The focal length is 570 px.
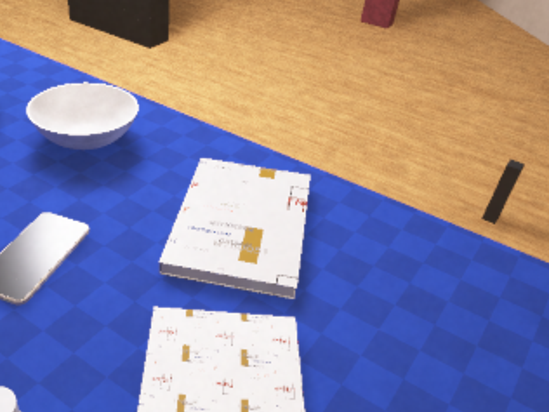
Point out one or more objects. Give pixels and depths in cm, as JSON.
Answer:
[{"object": "book", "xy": [240, 228], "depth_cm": 74.3}, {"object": "bowl", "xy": [82, 115], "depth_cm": 94.5}]

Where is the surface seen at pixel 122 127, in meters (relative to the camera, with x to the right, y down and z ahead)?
(-0.234, -0.120, 0.852)

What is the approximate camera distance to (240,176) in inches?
33.11

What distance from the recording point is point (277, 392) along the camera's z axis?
0.55 meters

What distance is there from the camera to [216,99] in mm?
2616

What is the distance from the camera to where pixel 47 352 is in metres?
0.57

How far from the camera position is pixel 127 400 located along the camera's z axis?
1.758ft

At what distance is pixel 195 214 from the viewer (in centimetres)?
75.4

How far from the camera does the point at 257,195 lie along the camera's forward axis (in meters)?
0.81

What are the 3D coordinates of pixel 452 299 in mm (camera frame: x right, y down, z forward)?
(212, 114, 720)

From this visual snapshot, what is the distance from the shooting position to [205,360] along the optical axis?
566 mm
